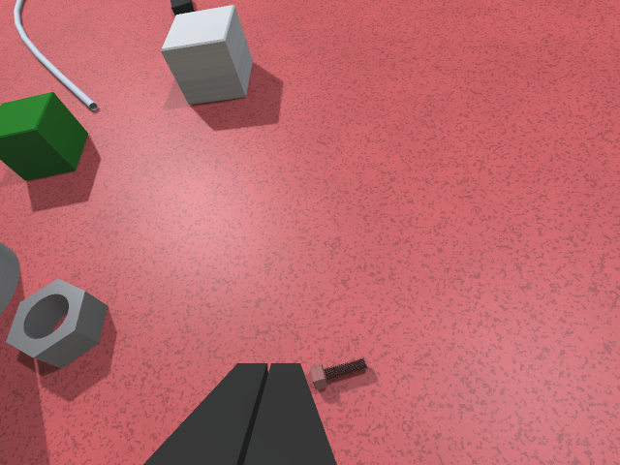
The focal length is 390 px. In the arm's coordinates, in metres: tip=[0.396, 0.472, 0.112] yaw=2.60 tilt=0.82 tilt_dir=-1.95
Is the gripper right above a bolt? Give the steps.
Bolt: at (334, 372)
Where the gripper would land if it went straight down: (318, 423)
Gap right in the image ≈ 0.007 m
Gap up in the image ≈ 0.017 m
Image right, in the arm's axes = (cos(yaw), sin(yaw)) = (cos(2.60), sin(2.60)) = (-0.857, 0.516)
Image up, in the arm's axes = (-sin(yaw), cos(yaw)) = (-0.516, -0.857)
Move = gap right · image right + gap up · image up = 0.007 · (-0.857, 0.516) + 0.017 · (-0.516, -0.857) = (-0.015, -0.011) m
Target = tip + move = (0.396, 0.472) + (-0.015, -0.011) = (0.381, 0.461) m
Length of the move = √((-0.015)² + (-0.011)²) = 0.019 m
Lined up (within 0.02 m)? 0.019 < 0.02, so yes
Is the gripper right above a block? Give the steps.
Block: at (208, 55)
Where the gripper would land if it went straight down: (318, 423)
Gap right in the image ≈ -0.062 m
Gap up in the image ≈ 0.200 m
Image right, in the arm's axes = (cos(yaw), sin(yaw)) = (cos(2.60), sin(2.60)) = (-0.857, 0.516)
Image up, in the arm's axes = (-sin(yaw), cos(yaw)) = (-0.516, -0.857)
Move = gap right · image right + gap up · image up = -0.062 · (-0.857, 0.516) + 0.200 · (-0.516, -0.857) = (-0.050, -0.203) m
Target = tip + move = (0.396, 0.472) + (-0.050, -0.203) = (0.346, 0.269) m
Length of the move = √((-0.050)² + (-0.203)²) = 0.209 m
Lined up (within 0.02 m)? 0.209 ≥ 0.02, so no
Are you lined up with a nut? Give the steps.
Nut: at (46, 318)
Where the gripper would land if it went straight down: (318, 423)
Gap right in the image ≈ -0.128 m
Gap up in the image ≈ 0.046 m
Image right, in the arm's axes = (cos(yaw), sin(yaw)) = (cos(2.60), sin(2.60)) = (-0.857, 0.516)
Image up, in the arm's axes = (-sin(yaw), cos(yaw)) = (-0.516, -0.857)
Move = gap right · image right + gap up · image up = -0.128 · (-0.857, 0.516) + 0.046 · (-0.516, -0.857) = (0.086, -0.105) m
Target = tip + move = (0.396, 0.472) + (0.086, -0.105) = (0.482, 0.367) m
Length of the move = √(0.086² + (-0.105)²) = 0.136 m
Lined up (within 0.02 m)? 0.136 ≥ 0.02, so no
